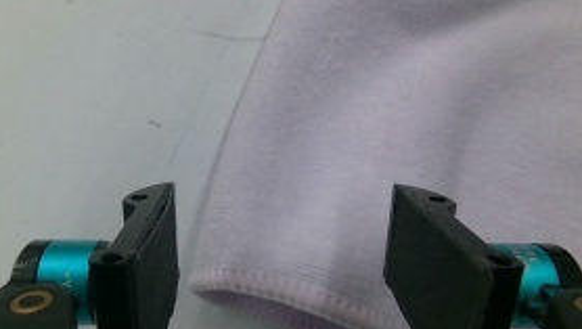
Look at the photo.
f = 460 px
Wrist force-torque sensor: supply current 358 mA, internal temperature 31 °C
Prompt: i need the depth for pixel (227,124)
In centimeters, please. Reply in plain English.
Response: About 16.4cm.

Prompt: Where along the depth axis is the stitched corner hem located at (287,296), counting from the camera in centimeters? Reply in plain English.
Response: Around 11.8cm.

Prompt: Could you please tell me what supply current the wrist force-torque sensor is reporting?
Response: The wrist force-torque sensor is reporting a supply current of 358 mA.

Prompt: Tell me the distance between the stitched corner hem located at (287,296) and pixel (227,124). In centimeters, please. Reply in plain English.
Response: About 7.0cm.

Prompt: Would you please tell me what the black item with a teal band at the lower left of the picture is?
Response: It is one of the gripper's fingers, with its mounting hardware.

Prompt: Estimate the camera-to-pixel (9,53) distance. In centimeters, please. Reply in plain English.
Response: Approximately 17.5cm.

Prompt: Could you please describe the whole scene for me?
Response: A pale lavender cloth with a stitched edge lies on a light, smooth surface. Two black gripper fingers with teal parts reach in from the lower left and lower right, and a few small dark marks are visible on the surface.

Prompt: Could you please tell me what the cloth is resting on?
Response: The cloth is resting on a smooth, pale surface.

